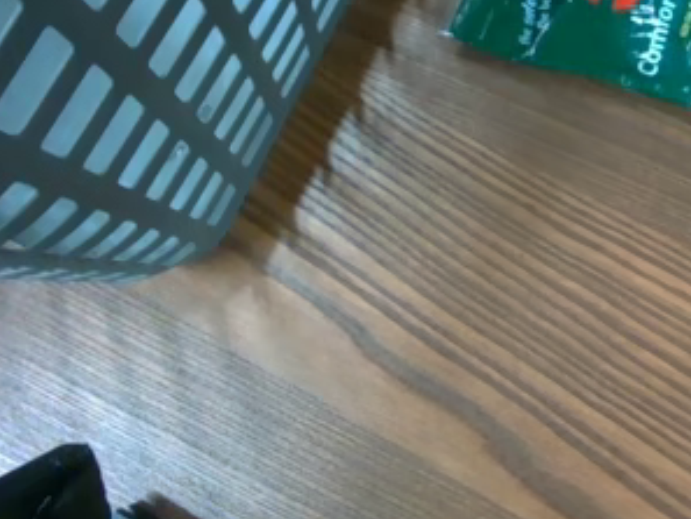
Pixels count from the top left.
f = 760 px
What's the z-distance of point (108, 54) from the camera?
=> 21.0 centimetres.
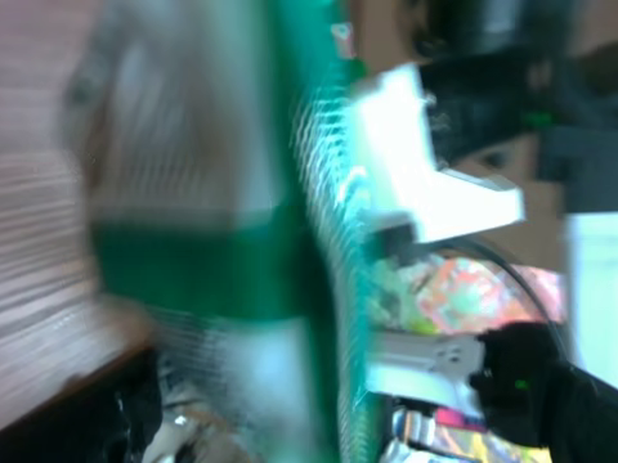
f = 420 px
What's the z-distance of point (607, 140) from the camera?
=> 17.6 centimetres.
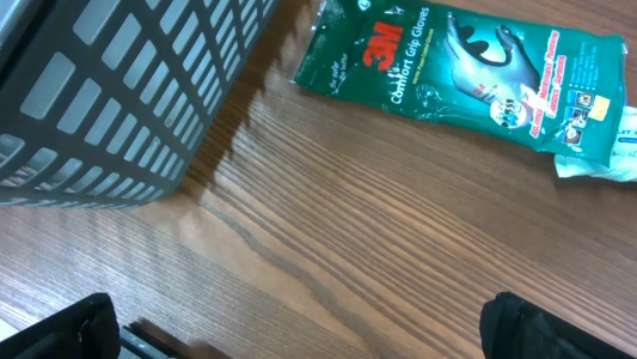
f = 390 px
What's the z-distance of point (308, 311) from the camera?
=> 35.8 centimetres.
